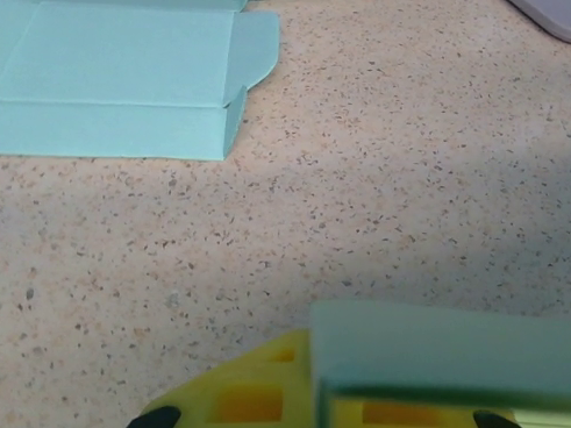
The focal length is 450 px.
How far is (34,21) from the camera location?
1.048 feet

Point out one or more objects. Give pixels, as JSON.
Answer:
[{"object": "box", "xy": [494, 352]}]

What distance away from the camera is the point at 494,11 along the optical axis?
1.232 feet

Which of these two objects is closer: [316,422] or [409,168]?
[316,422]

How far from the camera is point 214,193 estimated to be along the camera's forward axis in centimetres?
25.0

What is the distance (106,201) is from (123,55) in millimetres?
118

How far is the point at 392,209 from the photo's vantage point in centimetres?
24.6

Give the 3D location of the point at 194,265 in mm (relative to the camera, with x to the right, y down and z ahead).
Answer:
(-43, 25, 224)

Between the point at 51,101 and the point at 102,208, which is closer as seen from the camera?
the point at 102,208

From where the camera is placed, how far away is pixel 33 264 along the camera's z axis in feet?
0.731

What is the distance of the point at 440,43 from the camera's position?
1.123 feet

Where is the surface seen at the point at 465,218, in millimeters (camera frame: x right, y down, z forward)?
(100, 2, 244)

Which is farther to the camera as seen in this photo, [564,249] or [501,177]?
[501,177]

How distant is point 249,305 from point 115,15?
0.242 meters

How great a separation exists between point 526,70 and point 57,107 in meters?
0.327

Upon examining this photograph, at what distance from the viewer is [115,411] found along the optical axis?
18.6 centimetres

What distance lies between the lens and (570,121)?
29.4cm

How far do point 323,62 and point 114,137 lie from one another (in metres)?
0.153
